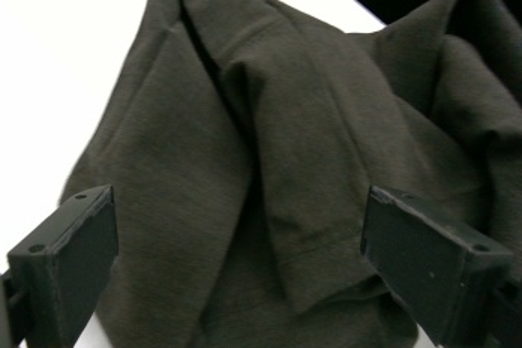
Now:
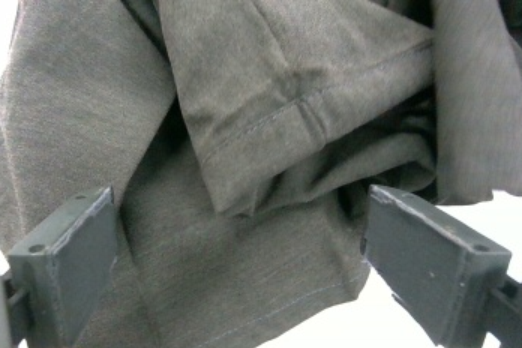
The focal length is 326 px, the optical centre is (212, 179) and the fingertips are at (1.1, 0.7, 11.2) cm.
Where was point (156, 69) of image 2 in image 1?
[239, 153]
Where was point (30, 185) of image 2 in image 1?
[136, 264]
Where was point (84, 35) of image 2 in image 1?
[187, 121]
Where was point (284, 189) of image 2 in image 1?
[347, 294]
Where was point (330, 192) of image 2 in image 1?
[380, 295]
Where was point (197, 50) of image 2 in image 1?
[291, 162]
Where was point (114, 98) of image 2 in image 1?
[204, 180]
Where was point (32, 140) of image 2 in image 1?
[140, 222]
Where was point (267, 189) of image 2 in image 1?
[334, 292]
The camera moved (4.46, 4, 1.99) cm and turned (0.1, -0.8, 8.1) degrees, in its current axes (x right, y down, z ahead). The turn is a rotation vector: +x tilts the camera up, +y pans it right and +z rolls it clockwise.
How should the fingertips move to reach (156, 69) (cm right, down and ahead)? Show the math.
Same point in image 1: (239, 153)
Lens distortion: small
Without the rotation = (239, 153) rotated by (-0.1, 0.8, -8.1) degrees = (240, 150)
Parallax in x = 240 − 156 = 84 px
Pixels from centre = 240 − 212 = 28 px
Depth = (focal length × move right − pixels from centre × move ahead) ÷ parallax = (326 × 4.46 − 28 × 1.99) ÷ 84 = (1453.96 − 55.72) ÷ 84 = 1398.24 ÷ 84 = 16.6 cm
Right of the camera = (x − centre x) × depth ÷ focal length = (156 − 212) × 16.6 ÷ 326 = -2.9 cm
Down from the camera = (y − centre y) × depth ÷ focal length = (69 − 179) × 16.6 ÷ 326 = -5.6 cm
Offset = (right, down, depth) − fingertips = (-2.9, -5.6, 16.6) − (1.1, 0.7, 11.2) = (-4.0, -6.3, 5.4) cm
Between the fingers? no
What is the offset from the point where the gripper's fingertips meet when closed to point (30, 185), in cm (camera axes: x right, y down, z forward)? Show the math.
Same point in image 1: (136, 264)
Lens distortion: small
Without the rotation = (136, 264) rotated by (-0.1, 0.8, -8.1) degrees = (153, 274)
Parallax in x = 153 − 30 = 123 px
Pixels from centre = 153 − 212 = -59 px
Depth = (focal length × move right − pixels from centre × move ahead) ÷ parallax = (326 × 4.46 − (-59) × 1.99) ÷ 123 = (1453.96 − (-117.41)) ÷ 123 = 1571.37 ÷ 123 = 12.8 cm
Right of the camera = (x − centre x) × depth ÷ focal length = (30 − 212) × 12.8 ÷ 326 = -7.1 cm
Down from the camera = (y − centre y) × depth ÷ focal length = (185 − 179) × 12.8 ÷ 326 = 0.2 cm
Offset = (right, down, depth) − fingertips = (-7.1, 0.2, 12.8) − (1.1, 0.7, 11.2) = (-8.2, -0.5, 1.6) cm
Between the fingers? no
